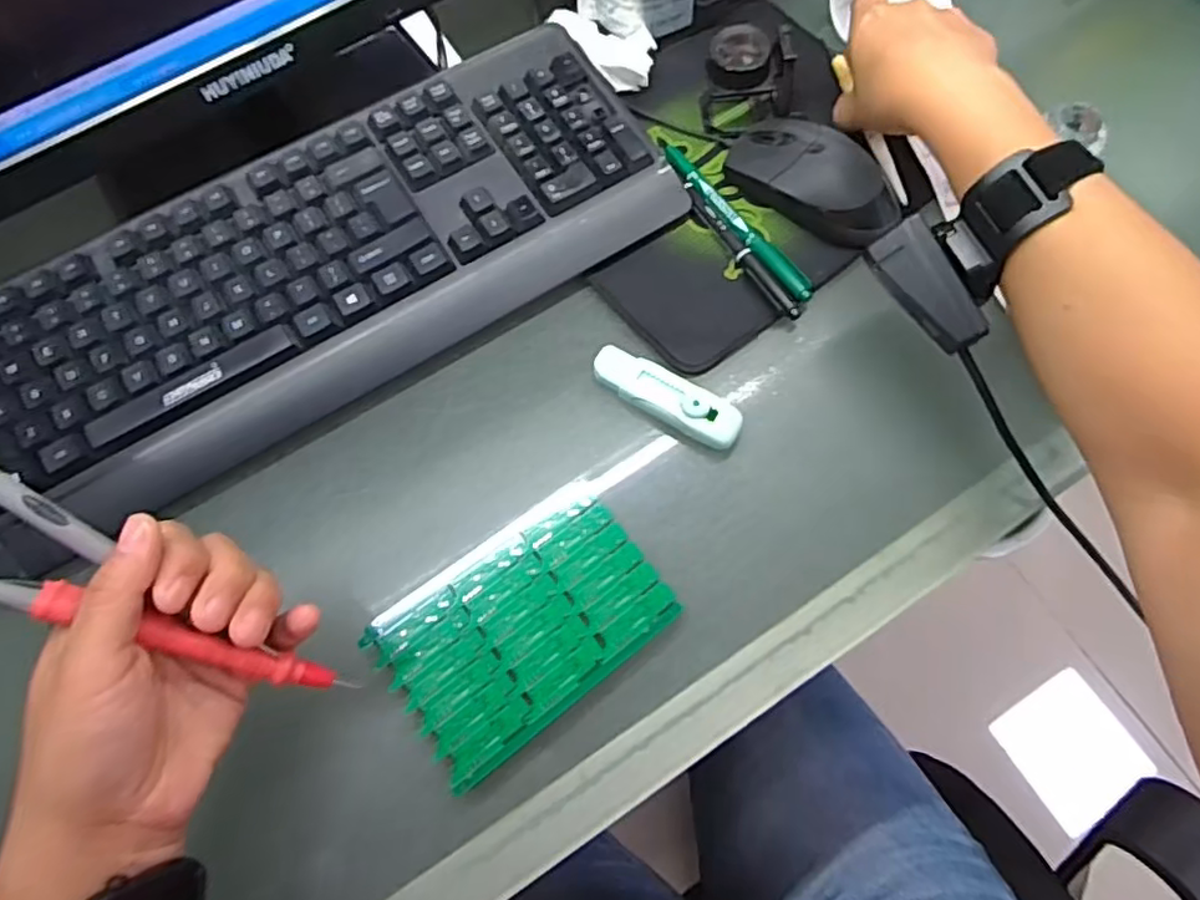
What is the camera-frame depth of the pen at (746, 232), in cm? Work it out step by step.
Edge pixels: (660, 141), (809, 299)
Actual size across the line of sight ≈ 13.5 cm
Size in the image = √((809 − 660)² + (299 − 141)²) = 217 px
Focal length ≈ 710 px
Distance = focal length × actual size ÷ size in the image = 710 × 13.5 ÷ 217 = 44.2 cm
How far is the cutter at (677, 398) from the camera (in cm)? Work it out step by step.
Edge pixels: (593, 361), (738, 436)
Actual size across the line of sight ≈ 9.1 cm
Size in the image = √((738 − 593)² + (436 − 361)²) = 163 px
Distance = focal length × actual size ÷ size in the image = 710 × 9.1 ÷ 163 = 39.6 cm
